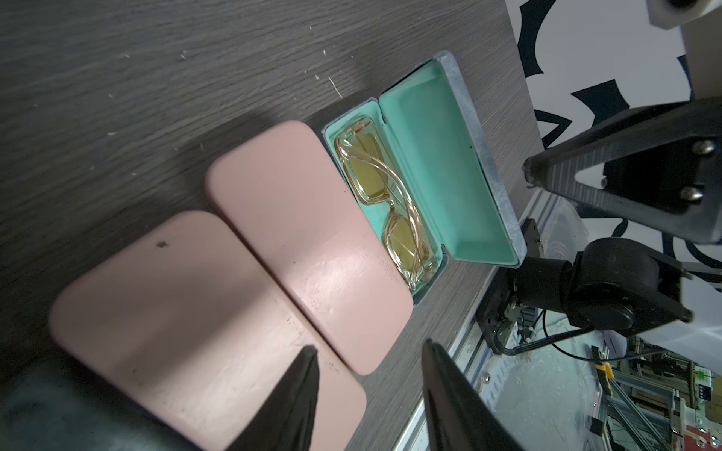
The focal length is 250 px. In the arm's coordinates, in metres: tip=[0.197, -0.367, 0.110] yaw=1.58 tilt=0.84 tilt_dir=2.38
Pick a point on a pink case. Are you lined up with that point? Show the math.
Pink case: at (179, 320)
Where the gripper would land if lowered vertically: (301, 321)
Gap right in the image ≈ -0.056 m
Gap up in the image ≈ 0.011 m
Image right, in the arm's axes = (cos(yaw), sin(yaw)) = (cos(1.58), sin(1.58)) = (-0.009, 1.000)
Image up, in the arm's axes = (-sin(yaw), cos(yaw)) = (-1.000, -0.009)
Move = gap right × image right + gap up × image up = -0.056 × (-0.009, 1.000) + 0.011 × (-1.000, -0.009) = (-0.010, -0.056) m
Goal = tip + move = (0.197, -0.367) + (-0.010, -0.056) = (0.187, -0.423) m
Distance to move = √((-0.010)² + (-0.056)²) = 0.057 m
Lined up (within 0.02 m)? 0.057 ≥ 0.02, so no
